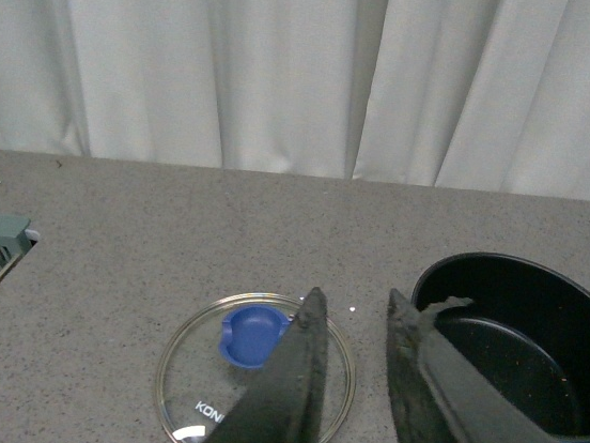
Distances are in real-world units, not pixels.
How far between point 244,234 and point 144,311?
152 millimetres

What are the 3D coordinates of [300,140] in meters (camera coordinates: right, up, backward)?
(0.009, 0.116, -0.614)

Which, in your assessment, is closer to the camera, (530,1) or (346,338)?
(346,338)

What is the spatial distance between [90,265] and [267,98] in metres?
0.31

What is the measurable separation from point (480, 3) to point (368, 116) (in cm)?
18.4

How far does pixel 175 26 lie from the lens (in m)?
0.53

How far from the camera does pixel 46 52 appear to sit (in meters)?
0.58

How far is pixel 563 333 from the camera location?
0.38m

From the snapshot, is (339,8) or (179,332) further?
(339,8)

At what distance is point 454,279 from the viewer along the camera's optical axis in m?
0.39

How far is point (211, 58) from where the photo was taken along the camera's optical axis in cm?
55.6

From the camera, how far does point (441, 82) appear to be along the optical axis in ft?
1.82

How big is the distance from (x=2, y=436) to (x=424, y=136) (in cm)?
56.8

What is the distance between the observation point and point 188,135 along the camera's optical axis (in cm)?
62.4

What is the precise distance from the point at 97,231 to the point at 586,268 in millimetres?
601

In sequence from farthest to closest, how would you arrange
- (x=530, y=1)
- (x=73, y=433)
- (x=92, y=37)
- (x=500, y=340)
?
1. (x=92, y=37)
2. (x=530, y=1)
3. (x=500, y=340)
4. (x=73, y=433)

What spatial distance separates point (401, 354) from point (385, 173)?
0.57 meters

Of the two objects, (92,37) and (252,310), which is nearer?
(252,310)

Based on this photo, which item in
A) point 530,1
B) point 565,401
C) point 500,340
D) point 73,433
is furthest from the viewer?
point 530,1

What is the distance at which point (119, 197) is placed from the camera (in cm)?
58.1

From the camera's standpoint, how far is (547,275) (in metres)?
0.37

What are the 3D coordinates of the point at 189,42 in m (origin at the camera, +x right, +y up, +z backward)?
(-0.133, 0.226, -0.544)

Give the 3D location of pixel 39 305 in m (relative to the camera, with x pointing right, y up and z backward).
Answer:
(-0.254, -0.083, -0.428)
